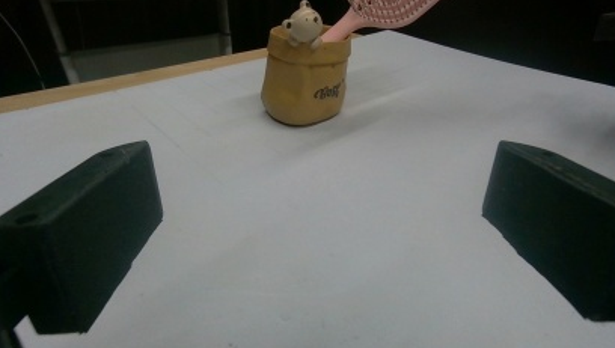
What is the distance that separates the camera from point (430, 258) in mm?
193

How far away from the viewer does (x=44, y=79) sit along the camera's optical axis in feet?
4.46

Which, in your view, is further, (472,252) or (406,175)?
(406,175)

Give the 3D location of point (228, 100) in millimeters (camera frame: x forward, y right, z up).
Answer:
(358, -87, 81)

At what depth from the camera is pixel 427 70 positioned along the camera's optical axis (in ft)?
1.58

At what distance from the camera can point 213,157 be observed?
26.5 centimetres

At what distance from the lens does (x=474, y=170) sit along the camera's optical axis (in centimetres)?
27.1

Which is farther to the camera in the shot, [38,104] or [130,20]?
[130,20]

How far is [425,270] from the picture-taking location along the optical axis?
0.18 m

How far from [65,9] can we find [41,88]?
1.116ft

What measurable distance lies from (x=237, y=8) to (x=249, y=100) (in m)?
1.70

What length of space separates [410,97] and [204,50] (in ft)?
5.47

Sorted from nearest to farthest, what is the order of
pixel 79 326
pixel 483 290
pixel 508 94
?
pixel 79 326 < pixel 483 290 < pixel 508 94

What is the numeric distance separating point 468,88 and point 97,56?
5.345 feet

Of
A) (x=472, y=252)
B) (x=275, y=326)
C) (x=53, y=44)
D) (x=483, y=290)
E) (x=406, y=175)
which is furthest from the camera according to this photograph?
(x=53, y=44)

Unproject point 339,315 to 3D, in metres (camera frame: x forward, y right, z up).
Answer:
(0.160, 0.016, -0.069)

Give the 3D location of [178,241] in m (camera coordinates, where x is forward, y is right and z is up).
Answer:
(0.191, -0.075, -0.040)

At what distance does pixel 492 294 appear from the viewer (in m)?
0.17

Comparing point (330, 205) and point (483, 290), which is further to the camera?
point (330, 205)

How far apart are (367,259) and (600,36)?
342 mm

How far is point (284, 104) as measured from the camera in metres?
0.30

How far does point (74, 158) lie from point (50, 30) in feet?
4.76

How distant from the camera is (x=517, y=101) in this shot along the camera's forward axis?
402 millimetres
